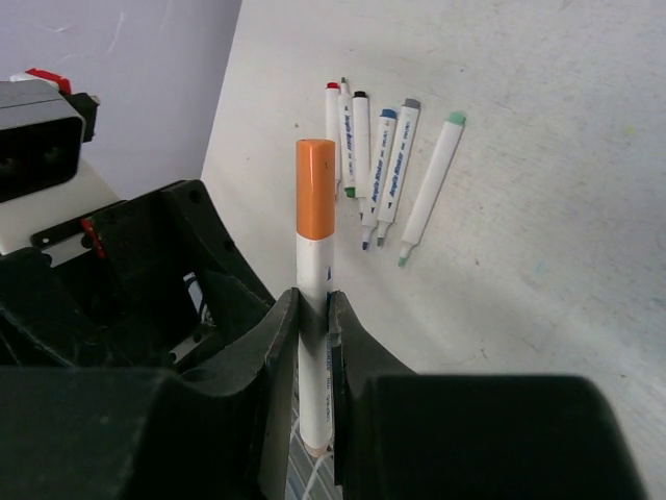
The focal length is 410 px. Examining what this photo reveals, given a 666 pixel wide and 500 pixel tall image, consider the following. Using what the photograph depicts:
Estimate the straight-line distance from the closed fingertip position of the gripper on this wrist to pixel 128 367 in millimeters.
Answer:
85

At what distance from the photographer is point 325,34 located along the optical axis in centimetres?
40.4

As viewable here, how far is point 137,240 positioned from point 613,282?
23.7 centimetres

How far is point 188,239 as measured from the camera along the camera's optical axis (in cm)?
21.7

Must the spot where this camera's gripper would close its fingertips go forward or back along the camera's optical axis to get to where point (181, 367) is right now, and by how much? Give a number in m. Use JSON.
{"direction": "forward", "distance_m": 0.079}

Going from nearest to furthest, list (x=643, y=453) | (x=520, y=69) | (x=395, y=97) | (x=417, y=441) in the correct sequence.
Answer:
(x=417, y=441), (x=643, y=453), (x=520, y=69), (x=395, y=97)

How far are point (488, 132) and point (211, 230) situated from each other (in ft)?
0.587

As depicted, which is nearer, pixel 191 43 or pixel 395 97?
pixel 395 97

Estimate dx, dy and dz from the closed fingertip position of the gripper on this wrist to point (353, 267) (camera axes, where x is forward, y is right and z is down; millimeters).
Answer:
(207, 24, -7)

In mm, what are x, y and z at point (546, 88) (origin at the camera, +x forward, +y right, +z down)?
(227, 120, -94)

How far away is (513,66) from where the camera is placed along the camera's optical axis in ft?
0.798

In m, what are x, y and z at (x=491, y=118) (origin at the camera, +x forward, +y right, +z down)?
(0.254, 0.099, -0.086)

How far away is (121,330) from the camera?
0.654 ft

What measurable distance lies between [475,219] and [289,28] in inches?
13.39

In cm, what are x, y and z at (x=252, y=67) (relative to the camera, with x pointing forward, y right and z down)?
(53.8, -10.7, -25.0)

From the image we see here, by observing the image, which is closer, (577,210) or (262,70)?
(577,210)

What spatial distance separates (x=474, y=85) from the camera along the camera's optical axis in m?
0.265

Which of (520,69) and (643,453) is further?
(520,69)

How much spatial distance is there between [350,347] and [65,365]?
122 mm

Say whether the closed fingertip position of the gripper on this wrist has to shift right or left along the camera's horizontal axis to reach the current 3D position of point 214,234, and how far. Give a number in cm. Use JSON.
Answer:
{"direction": "left", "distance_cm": 5.8}

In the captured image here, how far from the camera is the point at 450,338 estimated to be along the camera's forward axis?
273 mm

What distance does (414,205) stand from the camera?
288 mm

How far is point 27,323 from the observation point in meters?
0.148

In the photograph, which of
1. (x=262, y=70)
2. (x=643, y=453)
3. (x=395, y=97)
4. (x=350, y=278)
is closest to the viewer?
(x=643, y=453)

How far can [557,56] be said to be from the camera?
0.223 metres

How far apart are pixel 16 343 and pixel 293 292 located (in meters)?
0.111

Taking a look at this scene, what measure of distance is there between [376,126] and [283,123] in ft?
0.532
